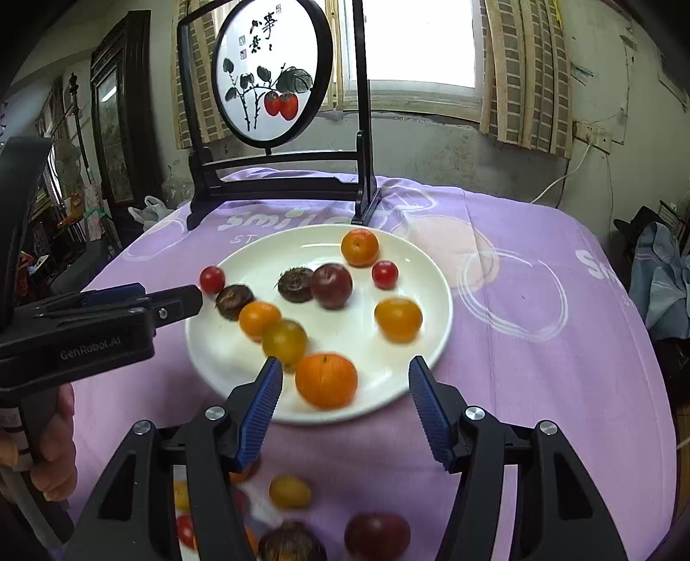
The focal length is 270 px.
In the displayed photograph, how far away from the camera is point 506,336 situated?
22.1 centimetres

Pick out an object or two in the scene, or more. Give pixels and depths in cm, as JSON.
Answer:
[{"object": "white plate", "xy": [388, 370], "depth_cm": 20.4}, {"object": "greenish tomato", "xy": [284, 340], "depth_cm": 19.7}, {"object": "large orange", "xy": [326, 380], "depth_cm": 16.8}, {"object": "yellow fruit", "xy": [290, 491], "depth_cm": 12.8}, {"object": "dark plum", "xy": [330, 285], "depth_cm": 23.7}, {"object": "round persimmon painting", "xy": [270, 82], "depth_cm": 29.8}]

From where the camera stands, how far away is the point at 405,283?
0.919 feet

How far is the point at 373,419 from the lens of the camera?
184 mm

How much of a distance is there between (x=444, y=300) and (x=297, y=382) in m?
0.146

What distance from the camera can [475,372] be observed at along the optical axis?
0.666 feet

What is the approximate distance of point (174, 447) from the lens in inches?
2.39

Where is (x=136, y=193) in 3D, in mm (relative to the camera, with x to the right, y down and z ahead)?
(-1183, -568, 1069)

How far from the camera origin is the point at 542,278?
270mm

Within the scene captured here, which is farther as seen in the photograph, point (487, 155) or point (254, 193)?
point (487, 155)

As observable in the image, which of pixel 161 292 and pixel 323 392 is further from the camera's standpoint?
pixel 323 392

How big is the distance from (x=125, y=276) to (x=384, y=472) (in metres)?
0.470

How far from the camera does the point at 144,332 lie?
8.3cm

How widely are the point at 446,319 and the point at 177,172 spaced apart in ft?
5.385

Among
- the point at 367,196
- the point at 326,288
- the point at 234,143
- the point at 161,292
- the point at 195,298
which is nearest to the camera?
the point at 161,292

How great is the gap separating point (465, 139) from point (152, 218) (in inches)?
53.77

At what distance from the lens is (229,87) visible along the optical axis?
345 millimetres

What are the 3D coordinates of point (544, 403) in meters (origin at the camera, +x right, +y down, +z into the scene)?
(0.169, 0.093, 0.166)
